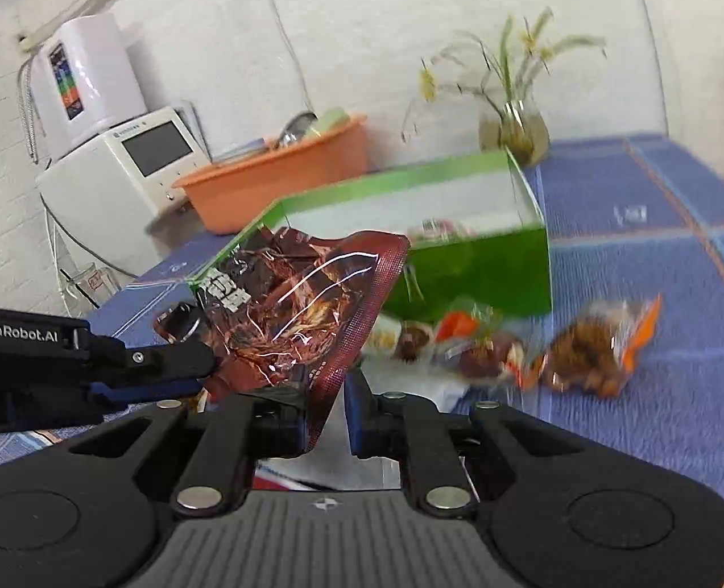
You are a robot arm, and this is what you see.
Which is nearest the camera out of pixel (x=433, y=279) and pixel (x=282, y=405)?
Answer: Pixel (x=282, y=405)
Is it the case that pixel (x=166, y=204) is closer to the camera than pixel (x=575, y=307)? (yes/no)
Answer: No
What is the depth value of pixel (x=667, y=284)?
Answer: 25.7 cm
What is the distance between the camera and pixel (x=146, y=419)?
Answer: 7.7 cm
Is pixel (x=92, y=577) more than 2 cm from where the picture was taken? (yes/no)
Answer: Yes
